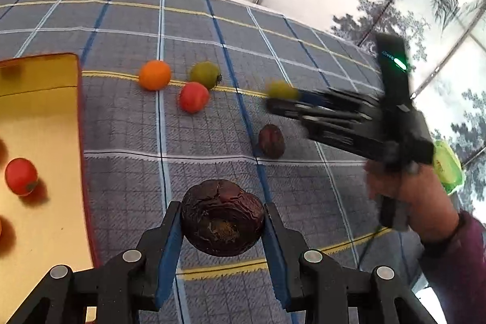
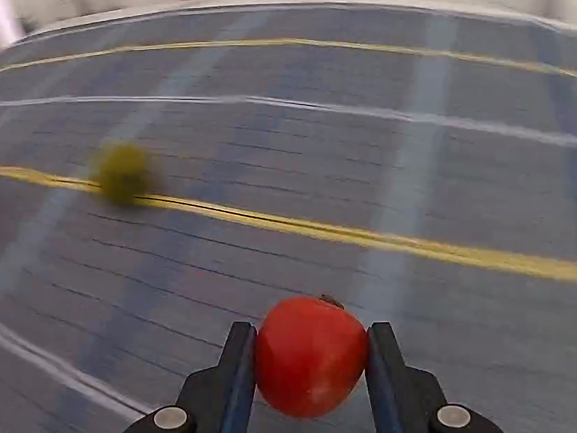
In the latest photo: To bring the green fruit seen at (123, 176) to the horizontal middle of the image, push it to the right.
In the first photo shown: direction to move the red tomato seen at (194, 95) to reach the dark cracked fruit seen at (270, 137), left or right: right
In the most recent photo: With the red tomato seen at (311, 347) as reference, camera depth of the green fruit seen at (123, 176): farther.
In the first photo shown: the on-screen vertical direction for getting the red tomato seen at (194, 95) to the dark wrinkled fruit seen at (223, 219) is down
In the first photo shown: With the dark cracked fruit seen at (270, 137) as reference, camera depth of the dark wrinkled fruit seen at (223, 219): closer.
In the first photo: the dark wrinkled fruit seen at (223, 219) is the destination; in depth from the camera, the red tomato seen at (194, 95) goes closer
